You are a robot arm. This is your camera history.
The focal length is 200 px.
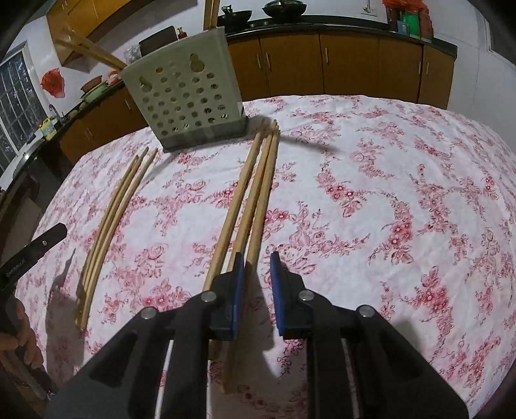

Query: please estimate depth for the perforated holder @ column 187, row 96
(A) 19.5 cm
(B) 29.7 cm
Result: A
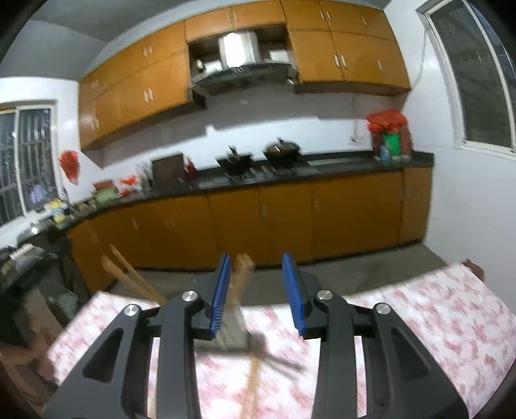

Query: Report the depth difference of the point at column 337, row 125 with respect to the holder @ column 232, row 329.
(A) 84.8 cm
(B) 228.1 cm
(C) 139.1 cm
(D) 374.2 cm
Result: C
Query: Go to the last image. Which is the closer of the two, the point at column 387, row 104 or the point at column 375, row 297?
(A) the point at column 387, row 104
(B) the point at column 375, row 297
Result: B
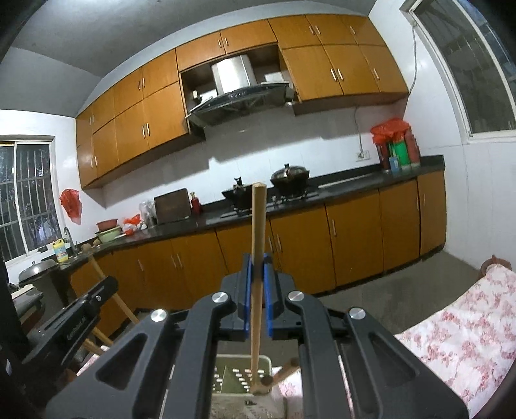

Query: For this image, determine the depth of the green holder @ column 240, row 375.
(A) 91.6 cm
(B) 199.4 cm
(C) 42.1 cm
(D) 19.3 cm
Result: D
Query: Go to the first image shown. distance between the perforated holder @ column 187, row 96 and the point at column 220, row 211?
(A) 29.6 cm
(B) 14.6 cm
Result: B
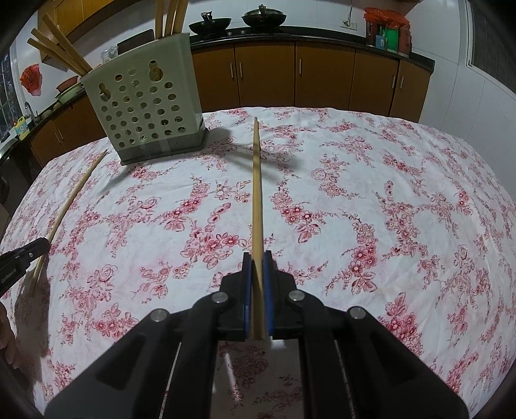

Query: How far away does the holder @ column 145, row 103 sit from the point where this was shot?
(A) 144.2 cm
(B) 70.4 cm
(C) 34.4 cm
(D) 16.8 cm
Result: D
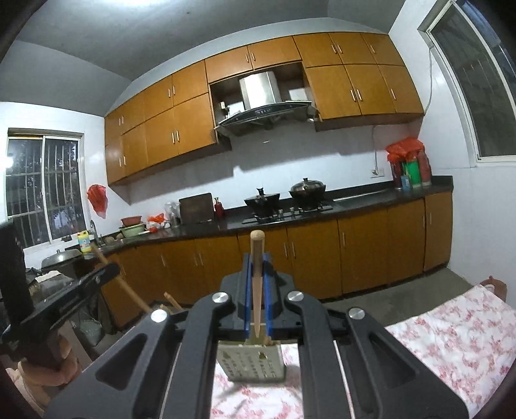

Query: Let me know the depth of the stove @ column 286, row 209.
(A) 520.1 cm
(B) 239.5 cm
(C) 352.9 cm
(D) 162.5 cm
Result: D
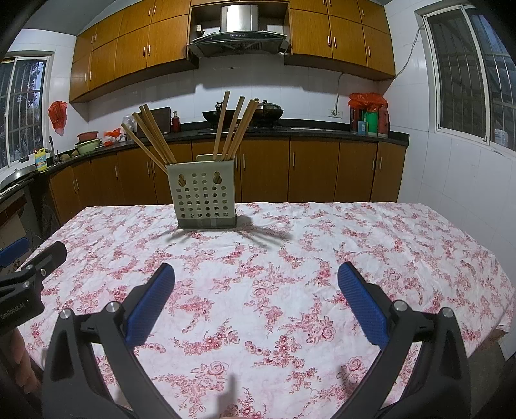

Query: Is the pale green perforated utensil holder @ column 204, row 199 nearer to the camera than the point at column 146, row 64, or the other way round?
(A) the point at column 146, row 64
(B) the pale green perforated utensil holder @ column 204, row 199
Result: B
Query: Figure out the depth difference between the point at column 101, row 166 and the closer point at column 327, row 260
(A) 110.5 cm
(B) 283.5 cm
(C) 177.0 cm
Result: A
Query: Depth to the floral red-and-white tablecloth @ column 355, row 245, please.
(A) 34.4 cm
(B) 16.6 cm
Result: A
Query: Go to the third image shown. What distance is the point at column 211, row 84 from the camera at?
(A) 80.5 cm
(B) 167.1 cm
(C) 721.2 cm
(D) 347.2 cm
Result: B
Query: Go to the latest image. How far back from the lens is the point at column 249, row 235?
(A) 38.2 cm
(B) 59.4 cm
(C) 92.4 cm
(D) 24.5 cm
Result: A
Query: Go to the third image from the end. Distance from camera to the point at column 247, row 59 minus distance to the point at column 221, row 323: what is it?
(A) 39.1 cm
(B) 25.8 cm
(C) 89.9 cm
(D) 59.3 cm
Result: C
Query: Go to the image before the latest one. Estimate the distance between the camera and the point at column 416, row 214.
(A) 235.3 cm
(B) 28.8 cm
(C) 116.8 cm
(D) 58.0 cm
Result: C
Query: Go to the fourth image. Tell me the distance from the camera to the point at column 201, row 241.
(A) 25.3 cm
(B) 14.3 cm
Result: B
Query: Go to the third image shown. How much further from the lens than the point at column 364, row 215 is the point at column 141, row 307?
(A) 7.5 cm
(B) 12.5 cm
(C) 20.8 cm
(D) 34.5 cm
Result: D
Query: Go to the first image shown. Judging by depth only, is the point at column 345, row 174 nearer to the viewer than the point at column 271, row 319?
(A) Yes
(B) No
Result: B
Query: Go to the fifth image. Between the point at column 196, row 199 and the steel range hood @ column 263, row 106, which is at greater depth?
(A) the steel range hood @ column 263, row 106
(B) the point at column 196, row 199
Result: B
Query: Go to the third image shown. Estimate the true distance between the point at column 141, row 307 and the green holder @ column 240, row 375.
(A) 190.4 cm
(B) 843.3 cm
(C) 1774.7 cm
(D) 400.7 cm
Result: A
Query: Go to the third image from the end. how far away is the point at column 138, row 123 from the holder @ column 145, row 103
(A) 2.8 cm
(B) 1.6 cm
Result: A
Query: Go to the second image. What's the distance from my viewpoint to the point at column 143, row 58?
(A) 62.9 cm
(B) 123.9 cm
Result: B
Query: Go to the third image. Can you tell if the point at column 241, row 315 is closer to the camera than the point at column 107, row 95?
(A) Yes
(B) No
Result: A
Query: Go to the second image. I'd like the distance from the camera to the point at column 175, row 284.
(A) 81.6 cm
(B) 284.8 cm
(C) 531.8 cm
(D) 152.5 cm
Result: D
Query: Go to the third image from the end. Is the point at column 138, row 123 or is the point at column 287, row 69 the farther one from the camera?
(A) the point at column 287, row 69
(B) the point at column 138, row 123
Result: A
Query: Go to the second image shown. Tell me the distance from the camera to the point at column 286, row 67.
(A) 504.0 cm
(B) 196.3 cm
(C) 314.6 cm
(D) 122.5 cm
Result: D
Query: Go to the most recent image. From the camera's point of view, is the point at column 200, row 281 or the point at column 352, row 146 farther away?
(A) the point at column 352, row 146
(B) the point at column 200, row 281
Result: A
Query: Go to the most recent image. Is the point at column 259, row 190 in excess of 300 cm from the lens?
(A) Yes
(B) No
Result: B
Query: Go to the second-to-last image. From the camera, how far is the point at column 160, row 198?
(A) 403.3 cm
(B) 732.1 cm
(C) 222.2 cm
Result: C
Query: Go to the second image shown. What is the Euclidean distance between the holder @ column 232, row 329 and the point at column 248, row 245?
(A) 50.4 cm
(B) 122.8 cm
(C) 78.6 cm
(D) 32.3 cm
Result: B
